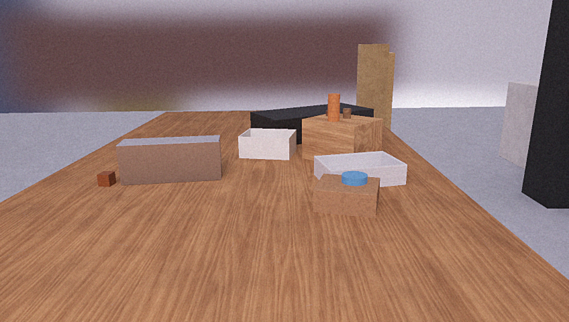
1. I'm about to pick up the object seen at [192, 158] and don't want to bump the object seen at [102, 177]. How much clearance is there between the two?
About 1.1 cm
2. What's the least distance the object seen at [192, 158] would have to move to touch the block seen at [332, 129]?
About 15.3 cm
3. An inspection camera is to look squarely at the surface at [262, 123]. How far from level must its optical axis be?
About 0°
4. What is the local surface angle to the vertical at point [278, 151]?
About 0°
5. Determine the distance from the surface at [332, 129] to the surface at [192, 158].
About 23.2 cm
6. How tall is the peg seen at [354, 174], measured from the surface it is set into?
About 0.9 cm
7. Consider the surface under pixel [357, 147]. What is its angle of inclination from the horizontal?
About 90°
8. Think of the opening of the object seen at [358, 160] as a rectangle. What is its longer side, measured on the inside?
About 11.0 cm
